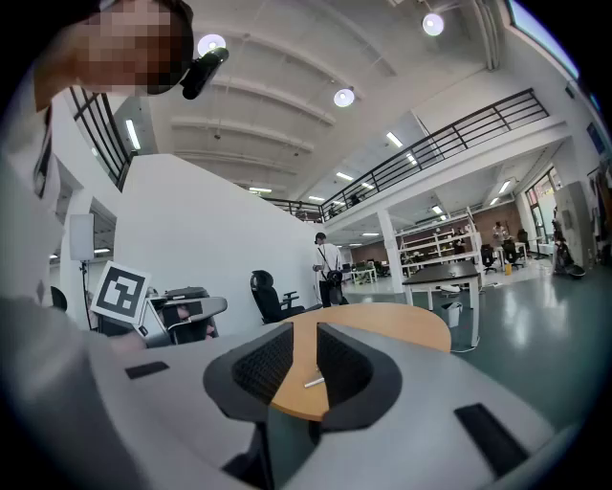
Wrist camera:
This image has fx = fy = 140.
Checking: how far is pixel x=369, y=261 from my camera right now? 709.4 centimetres
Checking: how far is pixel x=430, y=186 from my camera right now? 283.0 centimetres
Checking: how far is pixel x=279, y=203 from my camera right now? 525.5 centimetres
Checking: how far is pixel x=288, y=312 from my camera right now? 231.2 centimetres
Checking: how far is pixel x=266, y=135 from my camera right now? 439.2 centimetres
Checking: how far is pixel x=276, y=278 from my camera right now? 273.7 centimetres
